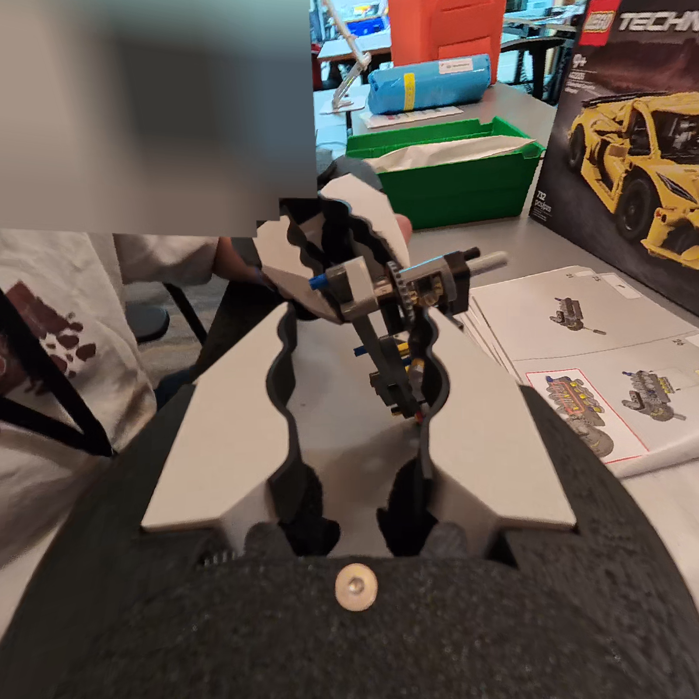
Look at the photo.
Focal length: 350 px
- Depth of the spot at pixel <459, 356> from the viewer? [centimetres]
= 10.1
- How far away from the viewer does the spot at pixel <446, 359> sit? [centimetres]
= 10.0
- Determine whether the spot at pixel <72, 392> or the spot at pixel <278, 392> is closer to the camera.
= spot at pixel <278, 392>
